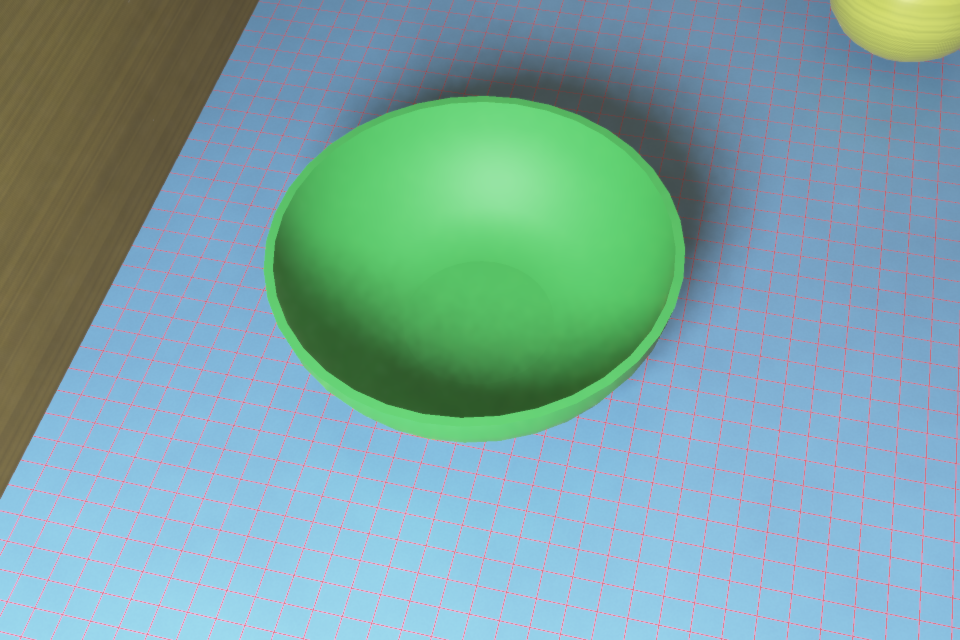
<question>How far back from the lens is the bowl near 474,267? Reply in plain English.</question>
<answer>It's about 44.5 cm away.</answer>
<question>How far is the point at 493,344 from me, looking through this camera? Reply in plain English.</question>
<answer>I'd say 42.5 cm.</answer>
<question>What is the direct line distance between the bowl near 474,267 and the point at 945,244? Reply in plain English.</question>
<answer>Around 17.2 cm.</answer>
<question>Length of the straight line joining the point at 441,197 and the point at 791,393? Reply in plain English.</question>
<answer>I get 14.3 cm.</answer>
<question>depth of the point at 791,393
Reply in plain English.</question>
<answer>41.3 cm from the camera.</answer>
